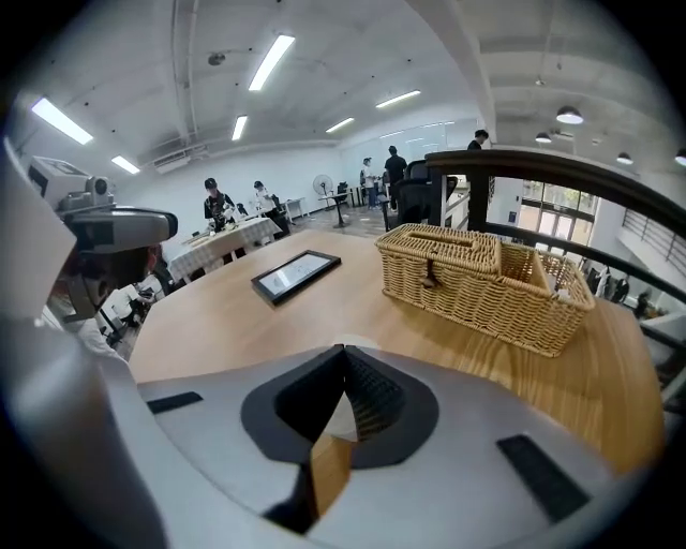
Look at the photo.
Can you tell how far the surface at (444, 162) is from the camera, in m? Depth: 0.430 m.
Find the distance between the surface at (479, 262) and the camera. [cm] Close to 16.5 cm.
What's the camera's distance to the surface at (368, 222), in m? It's 3.929 m away.
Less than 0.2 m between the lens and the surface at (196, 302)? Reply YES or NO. NO
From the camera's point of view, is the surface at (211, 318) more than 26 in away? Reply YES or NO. NO
